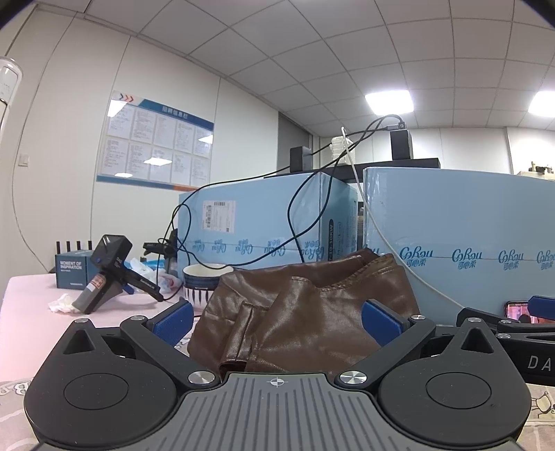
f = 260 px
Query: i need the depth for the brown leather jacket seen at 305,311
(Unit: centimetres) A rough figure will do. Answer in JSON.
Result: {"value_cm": 28}
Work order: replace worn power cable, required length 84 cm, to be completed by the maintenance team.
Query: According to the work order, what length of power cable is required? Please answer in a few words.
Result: 84 cm
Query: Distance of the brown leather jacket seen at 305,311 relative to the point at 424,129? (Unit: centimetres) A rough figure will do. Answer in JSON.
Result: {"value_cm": 421}
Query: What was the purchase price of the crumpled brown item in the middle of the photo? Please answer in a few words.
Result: The photo cannot show that.
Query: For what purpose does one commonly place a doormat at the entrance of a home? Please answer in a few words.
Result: For wiping dirt off shoes.
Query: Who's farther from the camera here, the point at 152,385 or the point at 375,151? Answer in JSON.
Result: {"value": "point at 375,151"}
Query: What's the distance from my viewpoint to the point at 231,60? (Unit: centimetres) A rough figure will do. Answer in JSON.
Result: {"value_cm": 219}
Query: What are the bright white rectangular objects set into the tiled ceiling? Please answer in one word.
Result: Lights
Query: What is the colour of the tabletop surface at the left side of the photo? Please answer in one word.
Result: Pink
